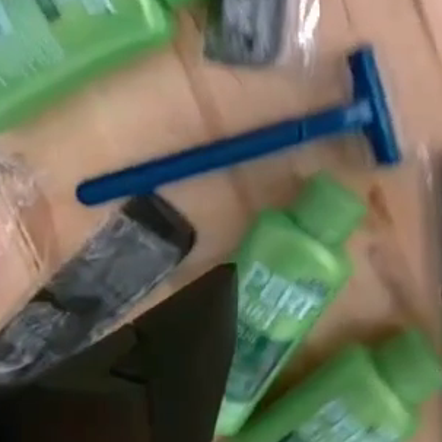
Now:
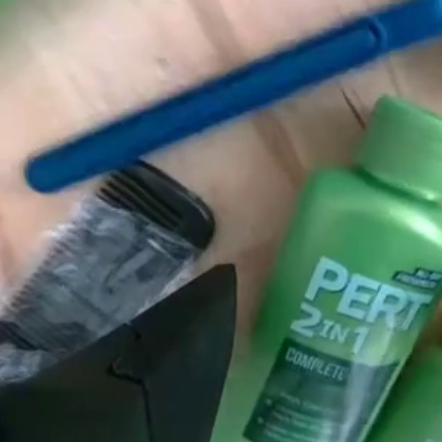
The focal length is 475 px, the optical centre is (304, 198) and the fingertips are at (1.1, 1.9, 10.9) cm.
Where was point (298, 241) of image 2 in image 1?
[246, 254]
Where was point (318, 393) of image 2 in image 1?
[243, 354]
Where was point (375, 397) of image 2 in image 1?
[275, 361]
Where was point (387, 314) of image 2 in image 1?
[289, 306]
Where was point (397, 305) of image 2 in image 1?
[297, 301]
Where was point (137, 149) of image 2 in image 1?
[151, 183]
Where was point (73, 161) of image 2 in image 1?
[108, 186]
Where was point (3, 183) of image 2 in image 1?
[60, 196]
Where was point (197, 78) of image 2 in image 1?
[193, 143]
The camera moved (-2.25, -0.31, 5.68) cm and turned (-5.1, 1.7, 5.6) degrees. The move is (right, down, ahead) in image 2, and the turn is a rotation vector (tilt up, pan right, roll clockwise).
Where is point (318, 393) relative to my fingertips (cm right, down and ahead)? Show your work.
Same point in image 1: (243, 354)
Lens distortion: small
Corrected for the turn = (243, 354) rotated by (5.1, -1.7, -5.6) degrees = (244, 315)
Disparity in y = 315 - 393 = -78 px
Pixels from centre = 315 - 198 = 117 px
Depth = (focal length × move down - pixels from centre × move ahead) / disparity = (475 × (-0.31) - 117 × 5.68) / (-78) = (-147.25 - 664.56) / (-78) = -811.81 / (-78) = 10.4 cm
Right of the camera = (x - centre x) × depth / focal length = (318 - 304) × 10.4 / 475 = 0.3 cm
Down from the camera = (y - centre y) × depth / focal length = (393 - 198) × 10.4 / 475 = 4.3 cm
Offset = (right, down, depth) - fingertips = (0.3, 4.3, 10.4) - (1.1, 1.9, 10.9) = (-0.8, 2.4, -0.5) cm
Between the fingers? no
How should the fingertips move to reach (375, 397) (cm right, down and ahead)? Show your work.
Same point in image 1: (275, 361)
Lens distortion: small
Corrected for the turn = (275, 361) rotated by (5.1, -1.7, -5.6) degrees = (275, 318)
Disparity in x = 275 - 375 = -100 px
Pixels from centre = 275 - 304 = -29 px
Depth = (focal length × move right - pixels from centre × move ahead) / disparity = (475 × (-2.25) - (-29) × 5.68) / (-100) = (-1068.75 - (-164.72)) / (-100) = -904.03 / (-100) = 9.0 cm
Right of the camera = (x - centre x) × depth / focal length = (375 - 304) × 9.0 / 475 = 1.3 cm
Down from the camera = (y - centre y) × depth / focal length = (397 - 198) × 9.0 / 475 = 3.8 cm
Offset = (right, down, depth) - fingertips = (1.3, 3.8, 9.0) - (1.1, 1.9, 10.9) = (0.2, 1.9, -1.9) cm
Between the fingers? maybe
